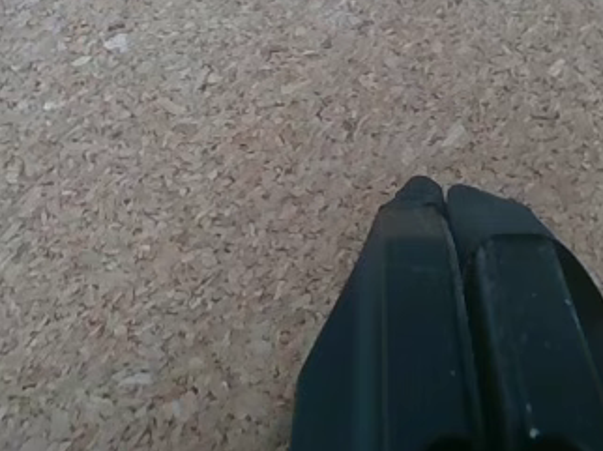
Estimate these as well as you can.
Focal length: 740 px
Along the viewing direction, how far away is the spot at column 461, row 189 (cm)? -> Approximately 10.3 centimetres.
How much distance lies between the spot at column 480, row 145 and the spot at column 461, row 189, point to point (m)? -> Best guess: 0.013 metres.
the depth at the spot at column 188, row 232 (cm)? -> Maybe 10.6 centimetres.
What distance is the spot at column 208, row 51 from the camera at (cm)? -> Around 12.7 centimetres.
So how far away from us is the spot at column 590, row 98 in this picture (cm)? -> It's about 11.7 centimetres away.
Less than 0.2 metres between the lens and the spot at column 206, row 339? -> Yep
